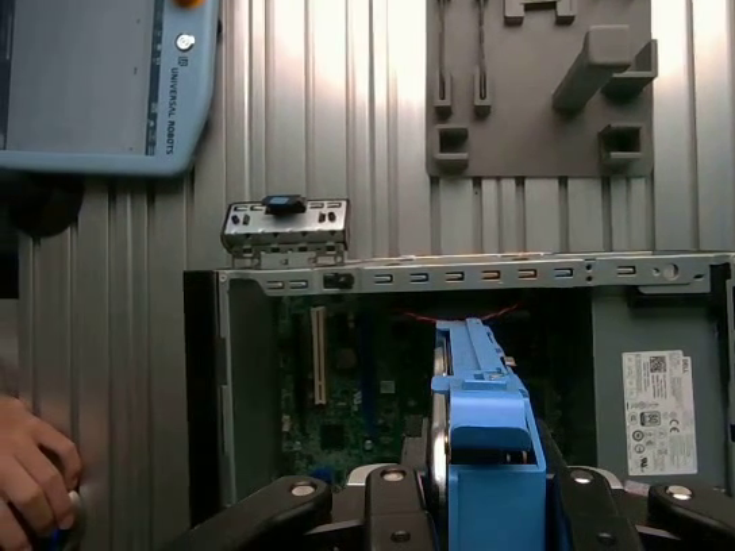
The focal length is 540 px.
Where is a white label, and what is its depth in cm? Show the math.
Location: (662, 408)
Endpoints: (656, 352), (663, 474)
Apparent size = √((663 - 656)² + (474 - 352)²) = 122 px
Actual size ≈ 7.7 cm
Distance = focal length · actual size / apparent size = 540 · 7.7 / 122 = 34.1 cm
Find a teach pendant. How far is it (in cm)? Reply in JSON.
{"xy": [96, 39], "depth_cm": 49.5}
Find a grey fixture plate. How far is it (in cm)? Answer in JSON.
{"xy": [541, 53], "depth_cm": 49.3}
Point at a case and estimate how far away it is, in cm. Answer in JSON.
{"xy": [473, 270], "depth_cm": 32.7}
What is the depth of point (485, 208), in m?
0.498
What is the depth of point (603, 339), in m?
0.337
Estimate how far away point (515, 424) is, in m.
0.115
